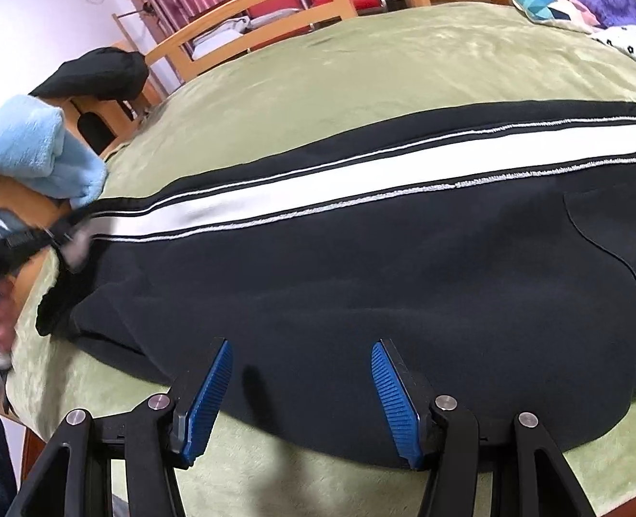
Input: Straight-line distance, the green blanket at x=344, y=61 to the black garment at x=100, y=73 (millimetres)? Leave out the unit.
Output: 737
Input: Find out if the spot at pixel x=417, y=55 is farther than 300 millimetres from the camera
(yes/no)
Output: Yes
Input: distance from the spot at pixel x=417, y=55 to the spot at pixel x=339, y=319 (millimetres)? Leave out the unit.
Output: 547
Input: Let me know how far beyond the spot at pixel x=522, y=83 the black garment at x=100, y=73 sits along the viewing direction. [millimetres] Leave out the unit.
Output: 296
